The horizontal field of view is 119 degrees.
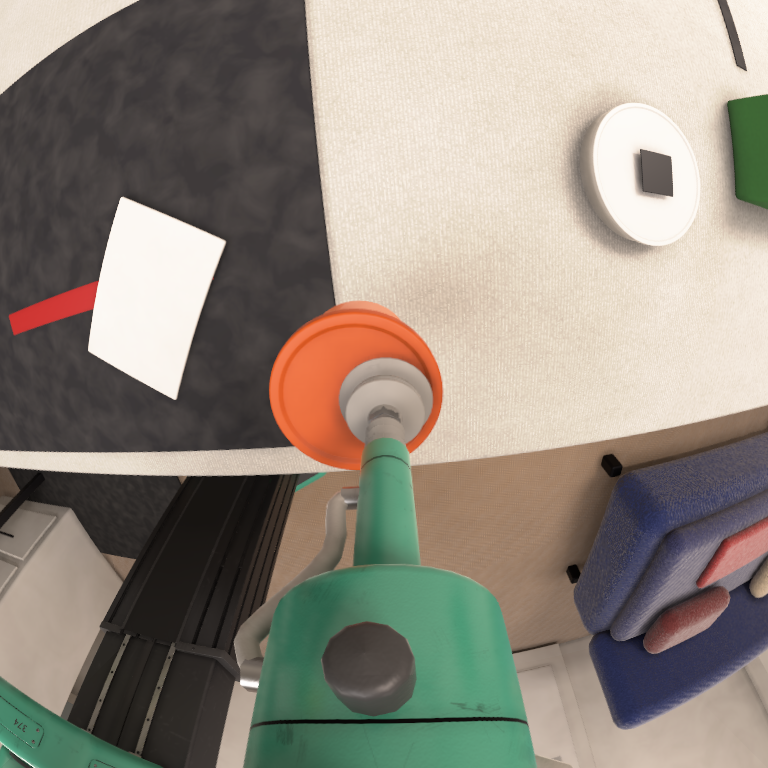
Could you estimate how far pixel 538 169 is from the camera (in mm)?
336

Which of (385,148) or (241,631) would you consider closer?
(241,631)

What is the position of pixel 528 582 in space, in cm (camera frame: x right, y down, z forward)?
(79.4, 109.1, 172.9)

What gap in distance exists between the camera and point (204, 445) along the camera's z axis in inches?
18.49

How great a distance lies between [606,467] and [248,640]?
162.1 cm

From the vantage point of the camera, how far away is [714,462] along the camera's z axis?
1.100 meters

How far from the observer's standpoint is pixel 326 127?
31.9cm

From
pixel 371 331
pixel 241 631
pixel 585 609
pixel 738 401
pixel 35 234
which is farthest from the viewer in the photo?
pixel 585 609

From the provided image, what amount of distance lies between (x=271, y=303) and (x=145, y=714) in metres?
0.626

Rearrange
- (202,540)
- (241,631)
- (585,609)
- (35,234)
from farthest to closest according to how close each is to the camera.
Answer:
(585,609)
(202,540)
(35,234)
(241,631)

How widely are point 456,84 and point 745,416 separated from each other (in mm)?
2213

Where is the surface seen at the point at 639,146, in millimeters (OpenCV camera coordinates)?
(287, -267, 285)

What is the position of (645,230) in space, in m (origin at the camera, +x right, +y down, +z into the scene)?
(0.300, -0.176, 0.326)

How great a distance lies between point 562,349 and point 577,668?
288.5 centimetres

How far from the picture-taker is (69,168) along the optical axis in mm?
302

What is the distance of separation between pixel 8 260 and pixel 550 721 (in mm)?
3155

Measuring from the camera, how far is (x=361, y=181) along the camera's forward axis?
345mm

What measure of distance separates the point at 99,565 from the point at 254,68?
8.432ft

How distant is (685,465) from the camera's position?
1136mm

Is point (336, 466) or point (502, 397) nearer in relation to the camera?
point (336, 466)

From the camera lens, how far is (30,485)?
4.315ft

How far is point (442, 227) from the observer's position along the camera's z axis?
36.6cm

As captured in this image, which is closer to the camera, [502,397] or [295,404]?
[295,404]
